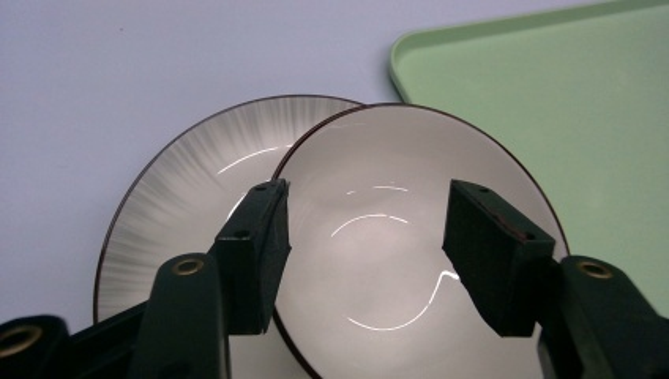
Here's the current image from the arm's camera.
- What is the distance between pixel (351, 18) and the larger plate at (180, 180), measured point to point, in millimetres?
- 183 mm
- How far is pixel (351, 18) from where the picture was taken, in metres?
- 0.265 m
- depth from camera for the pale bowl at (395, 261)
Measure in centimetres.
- 17.9 cm
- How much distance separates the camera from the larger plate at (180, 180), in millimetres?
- 171 mm
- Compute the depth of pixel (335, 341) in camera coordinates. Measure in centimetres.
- 15.8 cm
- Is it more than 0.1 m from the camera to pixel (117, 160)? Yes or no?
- yes
